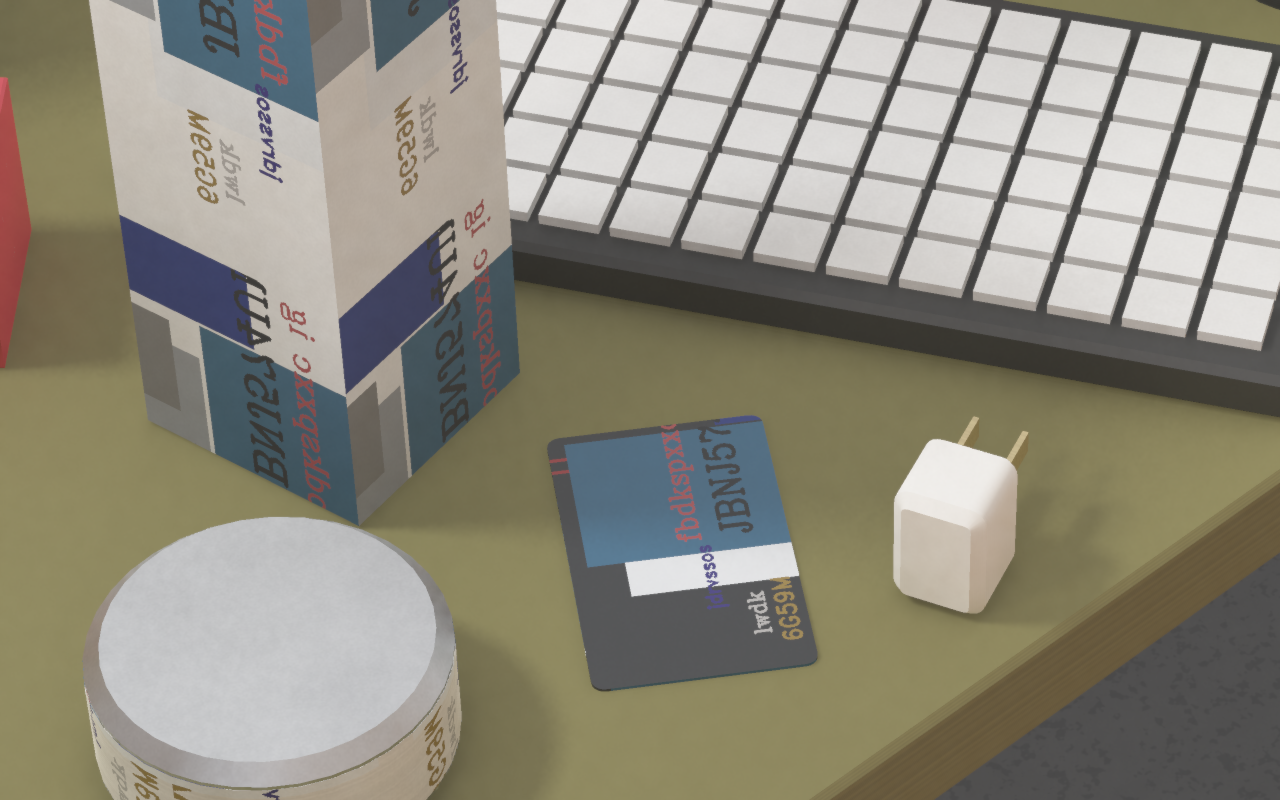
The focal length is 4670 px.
> I'd like the distance from the camera to the card at x=680, y=554. Answer in inches. Return JSON.
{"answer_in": 44.4}
> Looking at this photo, what's the depth of the keyboard at x=911, y=179 in inches? Return JSON.
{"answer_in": 47.3}
> Estimate the camera's range to the charger at x=956, y=522. Answer in inches. Return JSON.
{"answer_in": 42.8}
> Depth reading at the can at x=274, y=669 in inches? Return JSON.
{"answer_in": 41.6}
> camera to pixel x=610, y=496 distance pls
Answer in inches. Return JSON.
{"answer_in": 45.0}
> camera to pixel x=317, y=274 distance pls
Answer in inches. Return JSON.
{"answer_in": 42.7}
